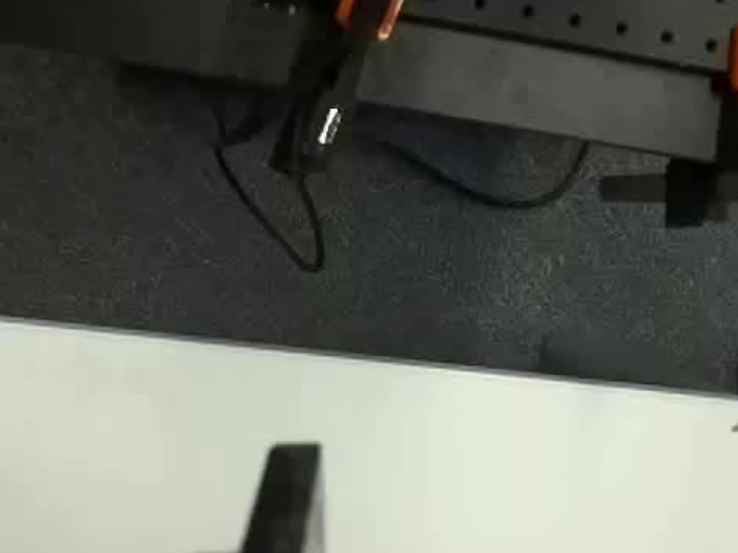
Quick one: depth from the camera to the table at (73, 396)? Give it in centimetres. 68 cm
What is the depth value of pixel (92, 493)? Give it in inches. 27 in
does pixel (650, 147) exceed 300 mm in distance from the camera yes
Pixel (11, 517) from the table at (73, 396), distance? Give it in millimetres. 80 mm
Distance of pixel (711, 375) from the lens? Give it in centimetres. 159 cm
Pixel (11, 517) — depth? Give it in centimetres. 68 cm
